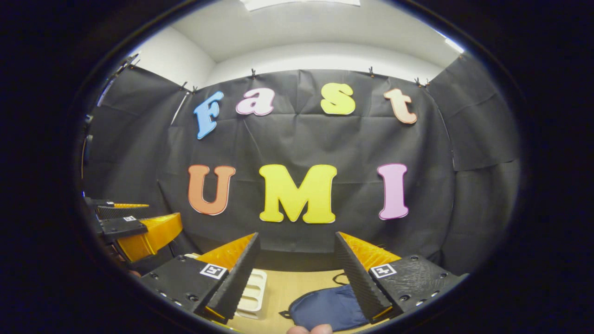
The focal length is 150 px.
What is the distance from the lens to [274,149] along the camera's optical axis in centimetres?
73.0

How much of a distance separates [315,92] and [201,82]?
3.819 ft

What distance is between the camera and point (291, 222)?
0.680 m

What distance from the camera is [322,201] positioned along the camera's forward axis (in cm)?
67.6

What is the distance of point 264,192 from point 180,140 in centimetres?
79.1

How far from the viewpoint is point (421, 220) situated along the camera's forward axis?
1.938ft

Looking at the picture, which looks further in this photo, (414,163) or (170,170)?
(170,170)

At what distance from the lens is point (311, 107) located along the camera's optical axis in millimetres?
743

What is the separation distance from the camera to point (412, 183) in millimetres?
624

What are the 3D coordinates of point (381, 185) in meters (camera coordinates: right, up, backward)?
(0.423, -0.025, -0.652)

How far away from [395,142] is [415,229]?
54.7 cm

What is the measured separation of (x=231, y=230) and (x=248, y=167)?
382 mm

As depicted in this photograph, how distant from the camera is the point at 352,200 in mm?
663

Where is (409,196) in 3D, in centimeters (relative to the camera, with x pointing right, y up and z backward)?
(59.3, -8.9, -61.8)

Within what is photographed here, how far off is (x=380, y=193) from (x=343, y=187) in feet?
0.631

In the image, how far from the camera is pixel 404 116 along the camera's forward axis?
0.656 metres

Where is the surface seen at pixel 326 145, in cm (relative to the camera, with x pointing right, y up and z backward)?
(15.9, 19.3, -70.6)

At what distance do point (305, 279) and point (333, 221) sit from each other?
1.290 feet

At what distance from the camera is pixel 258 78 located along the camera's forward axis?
0.842m

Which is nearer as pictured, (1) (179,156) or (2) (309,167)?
(2) (309,167)
